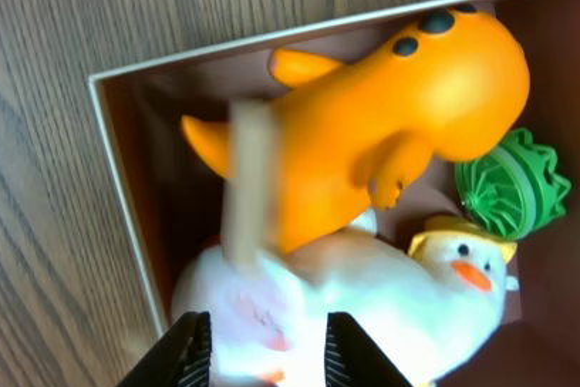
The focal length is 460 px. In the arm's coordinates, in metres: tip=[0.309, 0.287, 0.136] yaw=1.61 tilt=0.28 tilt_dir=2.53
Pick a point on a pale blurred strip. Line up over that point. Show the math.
Pale blurred strip: pixel (252, 187)
Spot straight below the gripper: (211, 183)
Offset right in the image ≈ 0.011 m
Offset up in the image ≈ 0.014 m
Image right, in the arm's axes = (cos(yaw), sin(yaw)) = (cos(1.61), sin(1.61)) = (-0.039, 0.999)
Image up, in the arm's axes = (-sin(yaw), cos(yaw)) = (-0.999, -0.039)
Move = offset right × image right + offset up × image up = 0.011 × (-0.039, 0.999) + 0.014 × (-0.999, -0.039) = (-0.014, 0.010) m
New position = tip + move = (0.309, 0.287) + (-0.014, 0.010) = (0.295, 0.297) m
Distance to move = √((-0.014)² + 0.010²) = 0.017 m
Already lined up (within 0.02 m)? 0.017 < 0.02, so yes
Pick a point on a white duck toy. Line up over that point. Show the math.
White duck toy: pixel (378, 300)
Spot straight below the gripper: (211, 183)
Offset right in the image ≈ 0.058 m
Offset up in the image ≈ -0.030 m
Image right, in the arm's axes = (cos(yaw), sin(yaw)) = (cos(1.61), sin(1.61)) = (-0.039, 0.999)
Image up, in the arm's axes = (-sin(yaw), cos(yaw)) = (-0.999, -0.039)
Move = offset right × image right + offset up × image up = 0.058 × (-0.039, 0.999) + (-0.030) × (-0.999, -0.039) = (0.028, 0.059) m
New position = tip + move = (0.309, 0.287) + (0.028, 0.059) = (0.337, 0.346) m
Distance to move = √(0.028² + 0.059²) = 0.065 m
Already lined up (within 0.02 m)? 0.065 ≥ 0.02, so no
